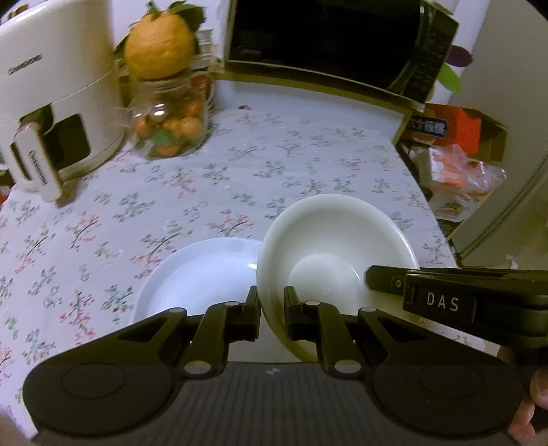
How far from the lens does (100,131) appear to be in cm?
28.8

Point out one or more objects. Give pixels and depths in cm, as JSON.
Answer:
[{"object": "white plate", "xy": [199, 278], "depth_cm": 23.3}, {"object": "white bowl", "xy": [329, 240], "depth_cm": 18.0}]

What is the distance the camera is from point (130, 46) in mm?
218

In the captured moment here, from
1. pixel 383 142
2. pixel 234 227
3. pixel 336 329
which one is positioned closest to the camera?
pixel 336 329

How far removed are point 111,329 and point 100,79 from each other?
1.049 feet

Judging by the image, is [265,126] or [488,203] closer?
[265,126]

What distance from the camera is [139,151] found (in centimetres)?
35.2

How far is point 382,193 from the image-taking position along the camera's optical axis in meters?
0.410

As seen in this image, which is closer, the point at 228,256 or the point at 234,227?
the point at 228,256

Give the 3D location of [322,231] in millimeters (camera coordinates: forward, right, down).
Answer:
(175, 35, 0)

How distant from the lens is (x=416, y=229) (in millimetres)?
370

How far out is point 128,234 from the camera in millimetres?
273

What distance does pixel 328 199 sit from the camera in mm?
165

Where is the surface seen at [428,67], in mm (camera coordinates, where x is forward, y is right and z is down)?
(378, 334, -350)

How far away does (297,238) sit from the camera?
16.8 centimetres

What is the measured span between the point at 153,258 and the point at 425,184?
0.650 meters

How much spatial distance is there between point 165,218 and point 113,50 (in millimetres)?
279

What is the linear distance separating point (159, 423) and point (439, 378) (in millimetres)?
68
